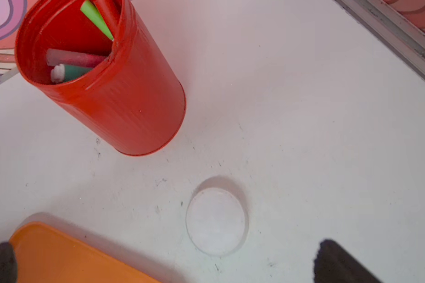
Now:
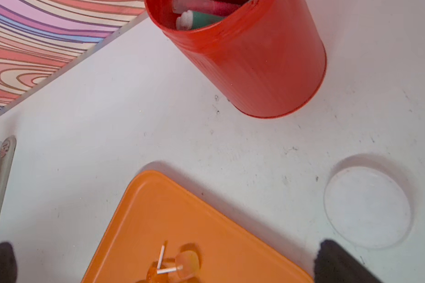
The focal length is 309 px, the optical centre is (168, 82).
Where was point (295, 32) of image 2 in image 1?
[152, 81]
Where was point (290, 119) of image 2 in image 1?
[160, 153]
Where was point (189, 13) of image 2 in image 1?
[61, 67]
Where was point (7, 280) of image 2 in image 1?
on the gripper
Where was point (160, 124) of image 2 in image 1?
[43, 173]
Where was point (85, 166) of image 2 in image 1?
out of view
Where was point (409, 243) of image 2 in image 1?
[247, 243]
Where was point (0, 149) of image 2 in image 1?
out of view
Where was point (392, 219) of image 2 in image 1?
[233, 226]
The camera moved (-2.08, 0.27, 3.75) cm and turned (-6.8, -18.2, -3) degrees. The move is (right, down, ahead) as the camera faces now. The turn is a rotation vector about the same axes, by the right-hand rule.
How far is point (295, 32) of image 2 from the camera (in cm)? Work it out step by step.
Same point in image 1: (152, 81)
Lens distortion: small
Corrected for the turn = (152, 81) rotated by (6.8, 18.2, 3) degrees = (254, 45)
Shift in x = 254 - 295 = -41 px
Pixels from centre = 254 - 168 = 86 px
Depth = (focal length × move right - pixels from centre × move ahead) / shift = (309 × (-2.08) - 86 × 3.75) / (-41) = (-642.72 - 322.5) / (-41) = -965.22 / (-41) = 23.5 cm
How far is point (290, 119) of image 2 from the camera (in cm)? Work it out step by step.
Same point in image 1: (160, 153)
Lens distortion: small, but non-square pixels can throw off triangulation
Estimated depth ≈ 29.6 cm
